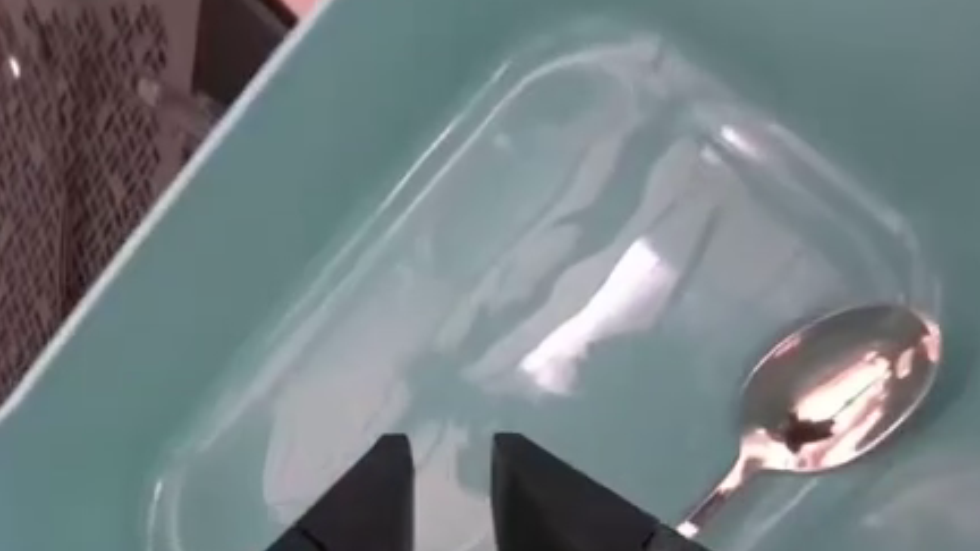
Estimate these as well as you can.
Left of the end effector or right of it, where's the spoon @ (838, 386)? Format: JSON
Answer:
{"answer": "right"}
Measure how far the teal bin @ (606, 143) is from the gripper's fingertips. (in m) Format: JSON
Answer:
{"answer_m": 0.142}
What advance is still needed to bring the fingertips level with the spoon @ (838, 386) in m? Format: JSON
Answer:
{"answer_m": 0.073}
